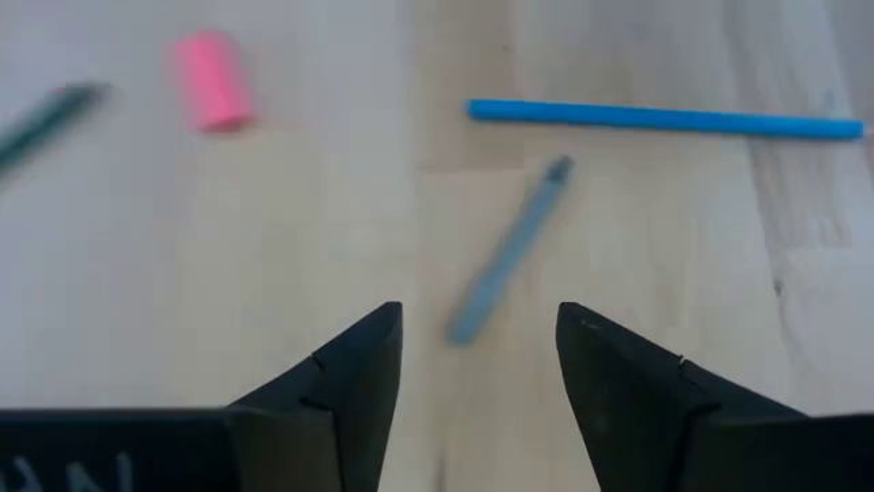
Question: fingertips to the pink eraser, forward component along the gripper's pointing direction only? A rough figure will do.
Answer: 12 cm

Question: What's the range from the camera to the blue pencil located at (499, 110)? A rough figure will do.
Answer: 19 cm

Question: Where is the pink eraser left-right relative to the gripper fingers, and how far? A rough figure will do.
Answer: left: 12 cm

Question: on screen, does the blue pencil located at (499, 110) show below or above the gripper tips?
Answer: above

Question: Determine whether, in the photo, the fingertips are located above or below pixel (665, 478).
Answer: above

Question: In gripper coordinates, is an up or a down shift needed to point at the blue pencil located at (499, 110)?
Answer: up

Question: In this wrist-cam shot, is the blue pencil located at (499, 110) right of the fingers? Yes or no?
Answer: yes

